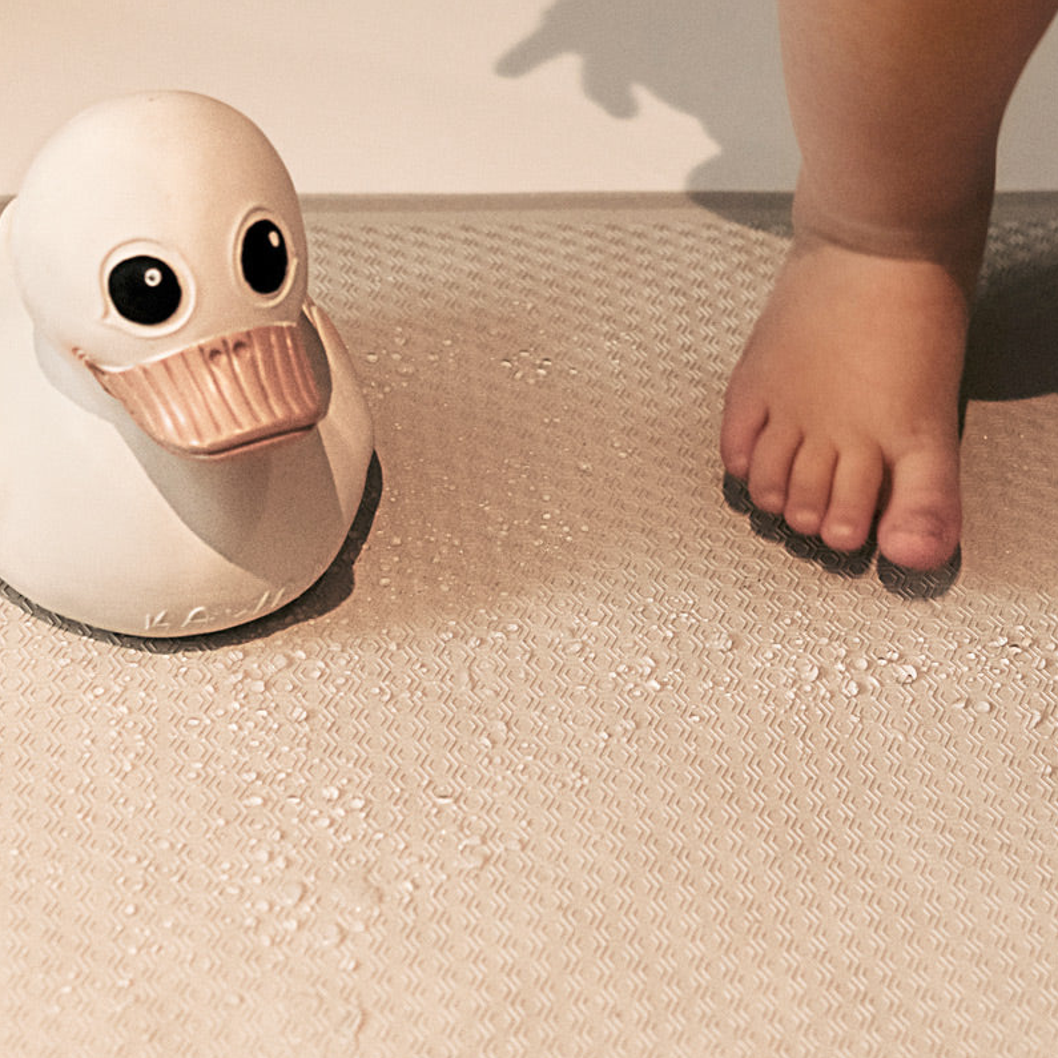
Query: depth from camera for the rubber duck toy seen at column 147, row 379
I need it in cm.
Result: It's about 52.2 centimeters away.
